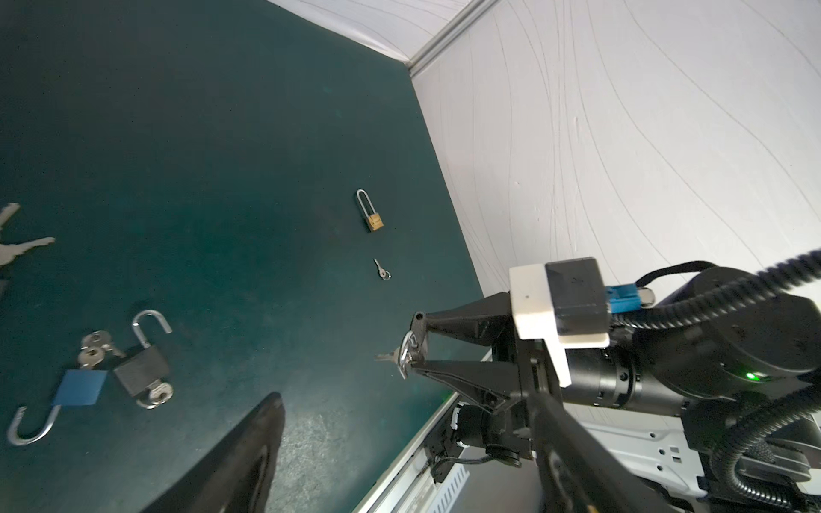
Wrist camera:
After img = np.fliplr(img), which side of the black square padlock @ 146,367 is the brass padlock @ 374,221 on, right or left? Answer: left
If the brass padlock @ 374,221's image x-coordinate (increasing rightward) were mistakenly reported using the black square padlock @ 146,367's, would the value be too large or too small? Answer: too small
